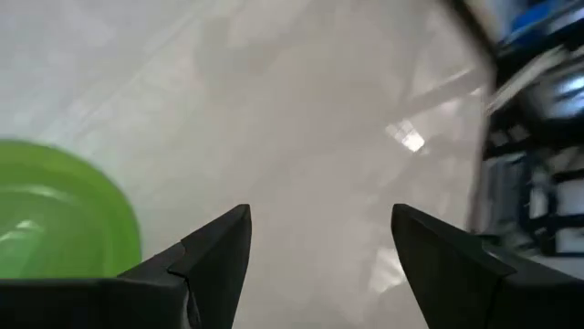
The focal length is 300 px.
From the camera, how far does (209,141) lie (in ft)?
0.818

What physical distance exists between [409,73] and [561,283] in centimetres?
46.9

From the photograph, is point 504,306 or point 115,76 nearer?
point 504,306

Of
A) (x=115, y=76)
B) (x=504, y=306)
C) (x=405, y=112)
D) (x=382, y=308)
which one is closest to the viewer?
(x=504, y=306)

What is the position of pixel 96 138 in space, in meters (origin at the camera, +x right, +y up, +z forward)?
(-0.136, 0.020, 0.201)

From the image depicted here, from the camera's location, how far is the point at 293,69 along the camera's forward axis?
0.320 metres

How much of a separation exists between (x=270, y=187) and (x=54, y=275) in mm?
165

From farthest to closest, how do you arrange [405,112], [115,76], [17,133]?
[405,112] → [115,76] → [17,133]

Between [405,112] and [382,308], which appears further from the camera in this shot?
[405,112]

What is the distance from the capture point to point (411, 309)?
0.358 m

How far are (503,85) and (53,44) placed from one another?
2.512 feet

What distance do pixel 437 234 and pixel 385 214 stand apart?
298mm

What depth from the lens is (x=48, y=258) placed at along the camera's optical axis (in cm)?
17.5

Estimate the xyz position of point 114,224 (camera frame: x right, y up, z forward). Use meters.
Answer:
(-0.122, -0.039, 0.199)

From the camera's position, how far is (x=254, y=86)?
0.286 meters

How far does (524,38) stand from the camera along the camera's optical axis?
0.621 meters

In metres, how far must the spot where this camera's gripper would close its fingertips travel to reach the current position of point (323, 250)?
0.201

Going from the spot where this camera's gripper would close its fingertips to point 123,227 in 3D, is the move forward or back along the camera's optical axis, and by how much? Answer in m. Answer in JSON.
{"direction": "forward", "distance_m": 0.093}

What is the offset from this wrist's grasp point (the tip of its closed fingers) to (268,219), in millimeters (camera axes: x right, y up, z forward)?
(-34, -28, 159)

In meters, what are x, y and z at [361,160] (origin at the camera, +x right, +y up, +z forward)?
(0.081, 0.008, 0.359)

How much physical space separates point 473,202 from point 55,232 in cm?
55.6

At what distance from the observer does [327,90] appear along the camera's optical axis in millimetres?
345

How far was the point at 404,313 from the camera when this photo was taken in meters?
0.350

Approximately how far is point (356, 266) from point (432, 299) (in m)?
0.251

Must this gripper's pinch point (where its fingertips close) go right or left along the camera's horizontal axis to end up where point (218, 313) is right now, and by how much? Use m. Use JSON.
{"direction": "left", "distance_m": 0.030}

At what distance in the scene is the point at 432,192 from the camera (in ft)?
1.424

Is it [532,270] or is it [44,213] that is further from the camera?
[44,213]
